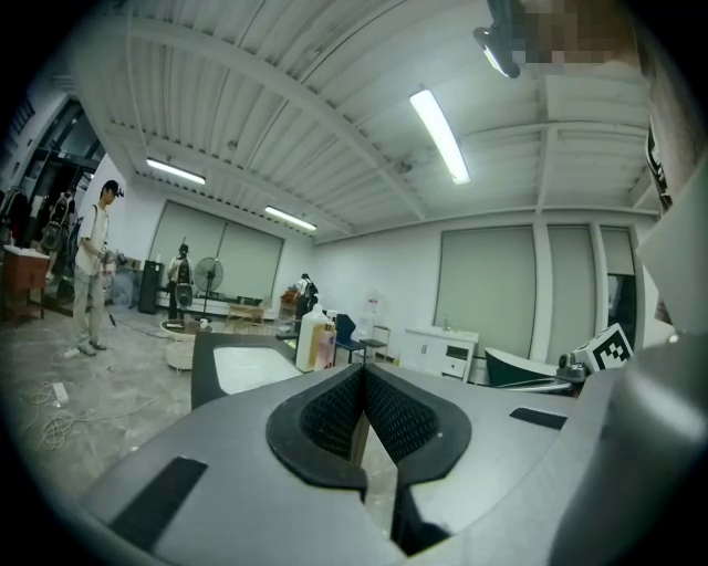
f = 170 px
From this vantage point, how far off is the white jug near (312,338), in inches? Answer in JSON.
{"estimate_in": 24.3}
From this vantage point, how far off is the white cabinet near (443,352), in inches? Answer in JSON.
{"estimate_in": 81.6}
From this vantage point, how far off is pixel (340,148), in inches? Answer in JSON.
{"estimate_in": 73.2}
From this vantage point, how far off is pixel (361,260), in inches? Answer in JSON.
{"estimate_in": 160.9}
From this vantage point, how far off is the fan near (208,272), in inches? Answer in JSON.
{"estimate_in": 124.1}
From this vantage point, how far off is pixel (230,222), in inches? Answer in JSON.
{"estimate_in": 145.3}
